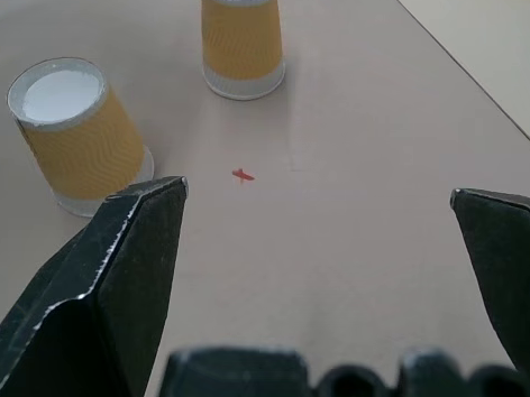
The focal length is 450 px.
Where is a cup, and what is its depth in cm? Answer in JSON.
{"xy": [82, 137], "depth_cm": 24.4}
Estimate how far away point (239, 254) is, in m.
0.280
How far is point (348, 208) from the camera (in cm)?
30.3
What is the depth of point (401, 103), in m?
0.361
